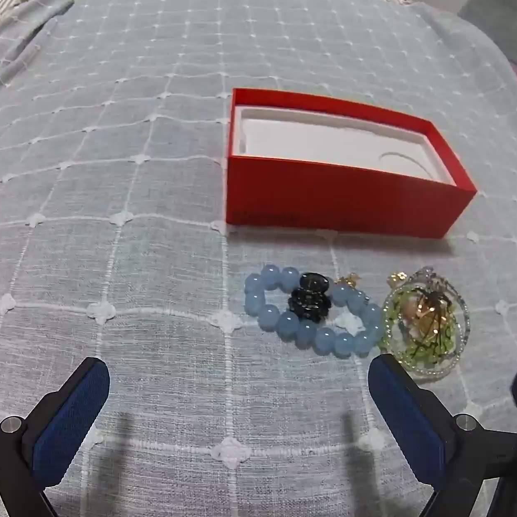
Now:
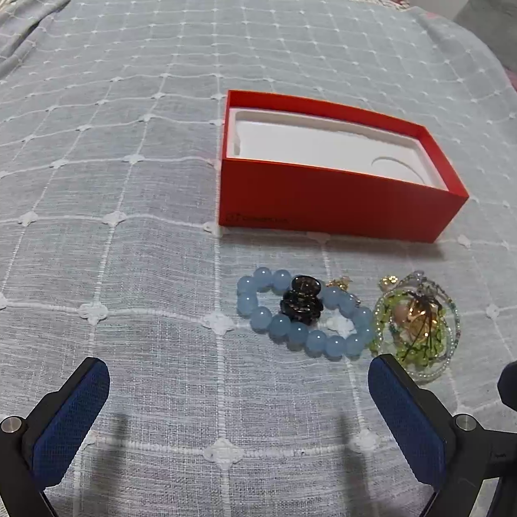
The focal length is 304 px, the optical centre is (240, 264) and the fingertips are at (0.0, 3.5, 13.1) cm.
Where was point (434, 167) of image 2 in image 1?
[441, 162]
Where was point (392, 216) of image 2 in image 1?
[400, 211]
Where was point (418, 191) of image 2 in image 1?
[425, 186]
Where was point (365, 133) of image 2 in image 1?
[372, 129]
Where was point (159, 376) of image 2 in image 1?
[167, 375]
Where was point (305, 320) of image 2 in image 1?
[314, 318]
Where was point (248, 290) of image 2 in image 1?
[256, 288]
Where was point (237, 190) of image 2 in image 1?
[244, 188]
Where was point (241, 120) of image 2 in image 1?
[247, 118]
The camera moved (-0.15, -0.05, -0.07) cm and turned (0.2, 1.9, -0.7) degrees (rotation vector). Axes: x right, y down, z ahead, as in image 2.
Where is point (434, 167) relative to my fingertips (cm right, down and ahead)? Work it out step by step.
Match in image 1: (441, 162)
Lens distortion: too large to triangulate
Estimated depth ≈ 20.9 cm
Right of the camera ≈ 16.3 cm
Down from the camera ≈ -8.1 cm
From the fingertips = (right, down, depth) - fingertips = (16.3, -8.1, 20.9) - (0.0, 3.5, 13.1) = (16.3, -11.6, 7.8) cm
Would the fingertips close on that exact spot? no
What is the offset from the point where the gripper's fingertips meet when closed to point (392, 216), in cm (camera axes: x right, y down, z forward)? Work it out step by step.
Match in image 1: (400, 211)
Lens distortion: too large to triangulate
Estimated depth ≈ 19.4 cm
Right of the camera ≈ 10.8 cm
Down from the camera ≈ -3.4 cm
From the fingertips = (right, down, depth) - fingertips = (10.8, -3.4, 19.4) - (0.0, 3.5, 13.1) = (10.8, -6.9, 6.3) cm
Would the fingertips close on that exact spot? no
